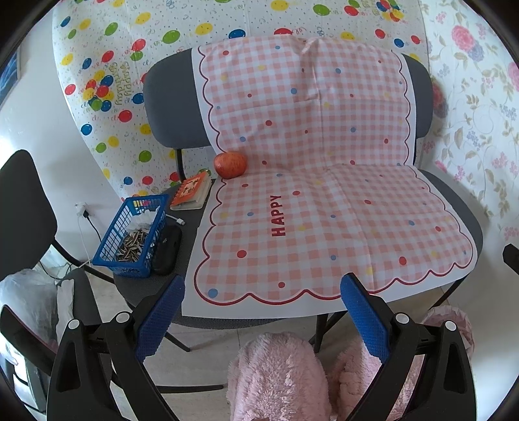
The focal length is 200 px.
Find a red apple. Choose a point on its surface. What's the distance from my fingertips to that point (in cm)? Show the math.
Where the fingertips would meet: at (260, 272), depth: about 13.1 cm
Red apple: at (229, 164), depth: about 45.9 cm
Forward = object depth - fingertip depth = 45.9 - 13.1 = 32.8 cm
Right of the fingertips: about -7.4 cm
Down from the fingertips: about -16.8 cm
Total distance = sqrt(forward^2 + right^2 + down^2) = sqrt(32.8^2 + (-7.4)^2 + (-16.8)^2) = 37.6 cm
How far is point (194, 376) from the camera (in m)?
0.554
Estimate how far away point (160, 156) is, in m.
0.601
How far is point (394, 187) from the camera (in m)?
0.402
